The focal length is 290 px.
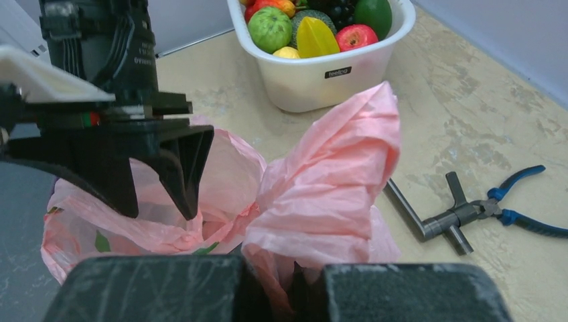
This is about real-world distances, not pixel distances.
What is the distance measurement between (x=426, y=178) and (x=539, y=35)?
371 mm

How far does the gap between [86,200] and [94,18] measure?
0.428 feet

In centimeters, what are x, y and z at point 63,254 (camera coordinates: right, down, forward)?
(-17.2, 6.8, 21.9)

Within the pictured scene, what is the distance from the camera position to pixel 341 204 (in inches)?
2.82

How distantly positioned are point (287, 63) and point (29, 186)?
0.49 meters

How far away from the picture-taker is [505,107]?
53.4 centimetres

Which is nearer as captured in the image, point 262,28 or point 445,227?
point 445,227

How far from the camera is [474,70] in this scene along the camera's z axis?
59.0 cm

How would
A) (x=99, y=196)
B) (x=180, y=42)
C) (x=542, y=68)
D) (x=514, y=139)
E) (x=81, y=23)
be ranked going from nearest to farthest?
(x=81, y=23), (x=99, y=196), (x=514, y=139), (x=542, y=68), (x=180, y=42)

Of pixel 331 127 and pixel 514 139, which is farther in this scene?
pixel 514 139

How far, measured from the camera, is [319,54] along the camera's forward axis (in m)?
0.45

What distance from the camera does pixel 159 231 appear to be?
236 mm

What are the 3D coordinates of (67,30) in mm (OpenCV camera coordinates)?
(-119, -72, 155)

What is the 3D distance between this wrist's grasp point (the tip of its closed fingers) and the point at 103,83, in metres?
0.12

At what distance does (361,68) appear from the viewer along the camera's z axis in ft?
1.56

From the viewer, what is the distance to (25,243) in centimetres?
44.8

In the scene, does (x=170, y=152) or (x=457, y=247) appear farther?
(x=457, y=247)

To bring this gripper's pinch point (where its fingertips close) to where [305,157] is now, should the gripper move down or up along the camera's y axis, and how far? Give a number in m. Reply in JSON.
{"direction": "up", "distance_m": 0.028}

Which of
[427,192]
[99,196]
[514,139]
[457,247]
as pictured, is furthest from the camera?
[514,139]

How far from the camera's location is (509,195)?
1.456 feet

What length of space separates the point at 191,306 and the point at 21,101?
5.16 inches

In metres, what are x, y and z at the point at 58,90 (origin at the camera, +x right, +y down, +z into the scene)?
(-0.102, -0.033, 0.127)

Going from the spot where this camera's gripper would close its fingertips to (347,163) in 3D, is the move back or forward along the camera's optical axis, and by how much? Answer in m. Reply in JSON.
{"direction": "back", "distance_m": 0.071}

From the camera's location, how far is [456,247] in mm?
400

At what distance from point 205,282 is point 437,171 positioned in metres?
0.51

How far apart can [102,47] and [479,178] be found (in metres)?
0.52

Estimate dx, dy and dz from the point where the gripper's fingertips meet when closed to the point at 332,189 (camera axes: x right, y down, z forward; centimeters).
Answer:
(1.3, -2.0, -7.4)
